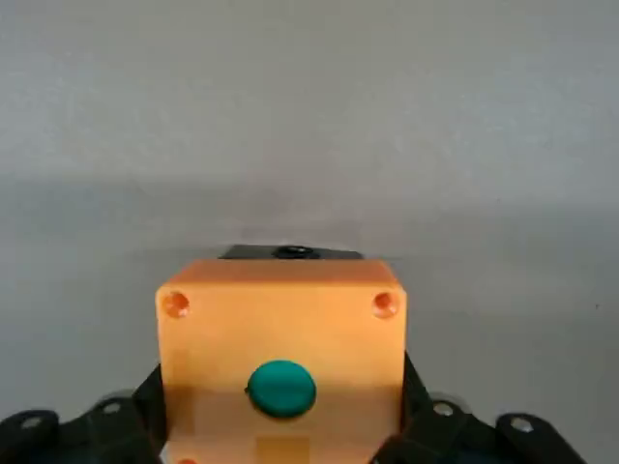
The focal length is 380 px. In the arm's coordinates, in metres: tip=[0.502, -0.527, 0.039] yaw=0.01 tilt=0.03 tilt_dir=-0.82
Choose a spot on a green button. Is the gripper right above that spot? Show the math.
Green button: pixel (281, 389)
Where the gripper would land: (291, 358)
Error right in the image ≈ -0.001 m
Error up in the image ≈ 0.009 m (measured parallel to the ground, though from here the point appears below the landing spot)
Image right, in the arm's axes = (cos(yaw), sin(yaw)) = (cos(0.01), sin(0.01)) = (1.000, 0.010)
Image up, in the arm's axes = (-sin(yaw), cos(yaw)) = (-0.010, 1.000)
Move = error right × image right + error up × image up = -0.001 × (1.000, 0.010) + 0.009 × (-0.010, 1.000) = (-0.001, 0.009) m
New position = tip + move = (0.502, -0.527) + (-0.001, 0.009) = (0.501, -0.518) m
Length of the move = √((-0.001)² + 0.009²) = 0.009 m
Lined up (within 0.02 m)? 0.009 < 0.02, so yes
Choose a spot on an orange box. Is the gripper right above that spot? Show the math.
Orange box: pixel (280, 348)
Where the gripper would land: (291, 358)
Error right in the image ≈ -0.002 m
Error up in the image ≈ 0.022 m
Image right, in the arm's axes = (cos(yaw), sin(yaw)) = (cos(0.01), sin(0.01)) = (1.000, 0.010)
Image up, in the arm's axes = (-sin(yaw), cos(yaw)) = (-0.010, 1.000)
Move = error right × image right + error up × image up = -0.002 × (1.000, 0.010) + 0.022 × (-0.010, 1.000) = (-0.002, 0.022) m
New position = tip + move = (0.502, -0.527) + (-0.002, 0.022) = (0.500, -0.505) m
Length of the move = √((-0.002)² + 0.022²) = 0.022 m
Lined up (within 0.02 m)? 0.022 ≥ 0.02, so no
